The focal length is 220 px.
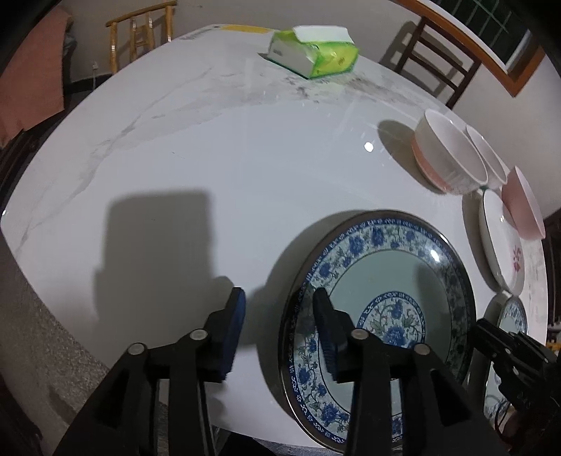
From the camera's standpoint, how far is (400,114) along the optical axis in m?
0.272

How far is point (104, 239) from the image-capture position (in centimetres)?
13.4

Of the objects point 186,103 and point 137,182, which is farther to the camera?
point 186,103

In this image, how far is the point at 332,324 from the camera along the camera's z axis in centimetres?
8.5

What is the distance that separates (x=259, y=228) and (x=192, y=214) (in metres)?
0.053

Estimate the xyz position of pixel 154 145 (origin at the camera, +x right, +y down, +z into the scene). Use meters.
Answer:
(-0.124, -0.093, 0.174)

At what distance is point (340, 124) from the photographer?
8.76 inches

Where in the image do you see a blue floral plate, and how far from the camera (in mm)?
(385,298), 147 mm

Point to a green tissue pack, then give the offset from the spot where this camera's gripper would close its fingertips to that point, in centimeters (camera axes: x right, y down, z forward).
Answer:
(313,56), offset (4.9, -29.3, 9.2)

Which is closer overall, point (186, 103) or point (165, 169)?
point (165, 169)

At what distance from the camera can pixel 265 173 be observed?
0.177 m

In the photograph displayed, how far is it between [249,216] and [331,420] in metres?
0.159

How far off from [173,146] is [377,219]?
193 mm

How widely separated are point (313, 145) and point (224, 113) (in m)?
0.103

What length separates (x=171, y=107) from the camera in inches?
7.77

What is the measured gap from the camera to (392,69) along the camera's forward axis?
705 millimetres

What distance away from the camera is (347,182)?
7.44 inches

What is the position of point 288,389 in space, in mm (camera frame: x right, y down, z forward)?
(5, 88, 103)

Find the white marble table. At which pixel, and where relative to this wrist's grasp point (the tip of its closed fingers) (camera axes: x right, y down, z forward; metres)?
[210, 158], offset (-0.061, -0.106, 0.045)

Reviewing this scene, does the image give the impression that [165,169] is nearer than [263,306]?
No
